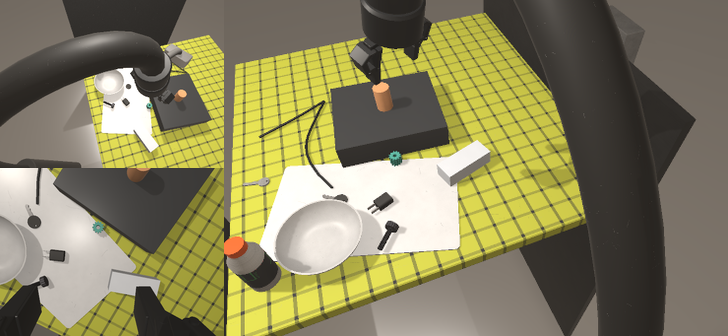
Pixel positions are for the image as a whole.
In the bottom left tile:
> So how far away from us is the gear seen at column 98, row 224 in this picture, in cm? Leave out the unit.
35.7
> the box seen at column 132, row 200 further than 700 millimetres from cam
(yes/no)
No
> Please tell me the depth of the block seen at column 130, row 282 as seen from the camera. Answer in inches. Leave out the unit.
14.2
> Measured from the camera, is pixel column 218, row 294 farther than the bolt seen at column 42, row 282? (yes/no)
Yes
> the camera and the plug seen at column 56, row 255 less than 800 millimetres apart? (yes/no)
Yes
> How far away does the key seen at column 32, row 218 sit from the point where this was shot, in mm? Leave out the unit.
362
